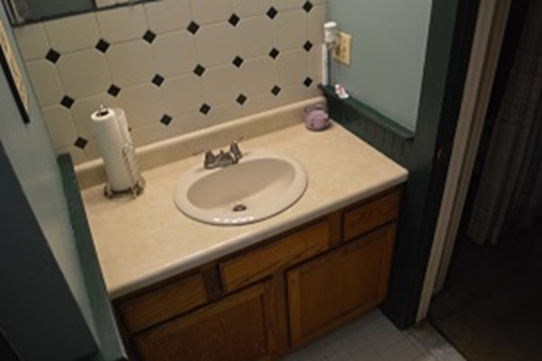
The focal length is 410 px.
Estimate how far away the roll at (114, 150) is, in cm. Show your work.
Edges: (108, 107), (125, 192)
Real size ~ 30.0 cm
Size in pixels = sqrt((125 - 108)**2 + (192 - 107)**2) = 87 px
Depth = focal length * real size / size in pixels = 410 * 30.0 / 87 = 141.4 cm
